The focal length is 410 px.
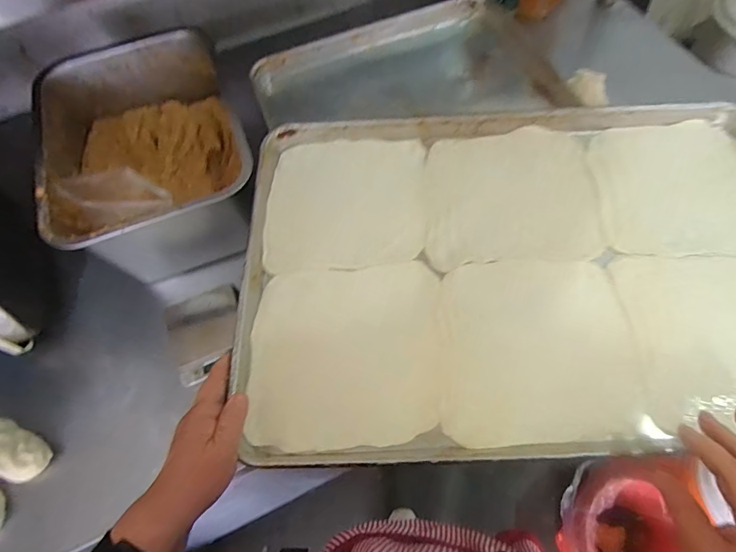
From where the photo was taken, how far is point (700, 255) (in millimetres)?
428

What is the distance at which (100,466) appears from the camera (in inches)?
22.56

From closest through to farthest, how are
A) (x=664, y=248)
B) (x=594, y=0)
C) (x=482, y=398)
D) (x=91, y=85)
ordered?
1. (x=482, y=398)
2. (x=664, y=248)
3. (x=91, y=85)
4. (x=594, y=0)

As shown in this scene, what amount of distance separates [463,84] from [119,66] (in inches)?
21.05

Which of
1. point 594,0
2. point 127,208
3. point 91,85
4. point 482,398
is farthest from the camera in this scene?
point 594,0

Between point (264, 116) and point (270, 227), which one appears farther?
point (264, 116)

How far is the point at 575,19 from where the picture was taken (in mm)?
896

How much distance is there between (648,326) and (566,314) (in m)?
0.082

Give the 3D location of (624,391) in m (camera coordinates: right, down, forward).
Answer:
(0.243, 0.110, 0.362)

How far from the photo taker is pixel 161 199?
53.9 cm

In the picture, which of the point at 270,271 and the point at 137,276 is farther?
the point at 137,276

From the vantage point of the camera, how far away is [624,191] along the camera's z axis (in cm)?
46.8

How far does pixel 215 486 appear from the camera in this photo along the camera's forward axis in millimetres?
344

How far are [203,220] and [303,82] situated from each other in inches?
10.71

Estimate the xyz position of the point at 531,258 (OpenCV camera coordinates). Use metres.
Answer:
(0.181, -0.018, 0.442)

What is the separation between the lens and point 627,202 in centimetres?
46.1

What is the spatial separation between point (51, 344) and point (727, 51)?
1708 millimetres

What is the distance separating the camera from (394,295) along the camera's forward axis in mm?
436

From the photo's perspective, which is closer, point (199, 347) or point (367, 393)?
point (367, 393)

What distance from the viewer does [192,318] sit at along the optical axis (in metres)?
0.618

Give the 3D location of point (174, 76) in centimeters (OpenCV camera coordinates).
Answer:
(-31.7, -32.8, 74.7)

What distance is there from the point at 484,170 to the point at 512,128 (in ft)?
0.235

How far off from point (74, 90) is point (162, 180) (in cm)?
20.4
